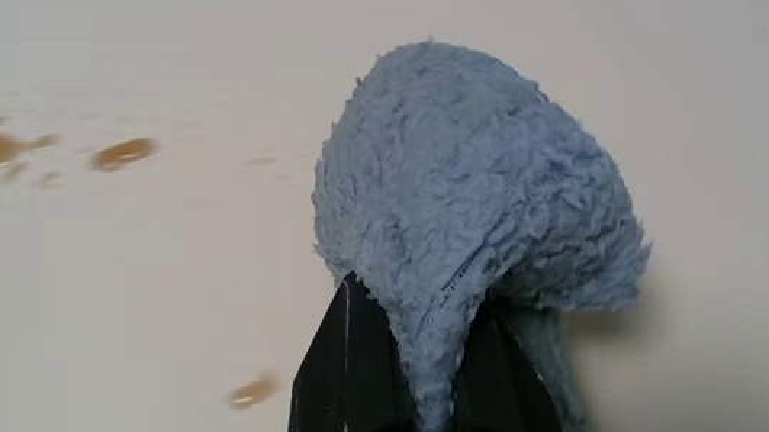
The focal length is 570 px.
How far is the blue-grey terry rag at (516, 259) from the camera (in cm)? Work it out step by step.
True size ≈ 4.5 cm
Opposite edges: (387, 314), (632, 211)
Size in pixels = √((632 − 387)² + (314 − 211)²) = 266 px
Depth = focal length × true size / size in pixels = 570 × 4.5 / 266 = 9.6 cm
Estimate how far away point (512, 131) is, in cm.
9.0
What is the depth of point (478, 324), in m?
0.091
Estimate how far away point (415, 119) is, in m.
0.095
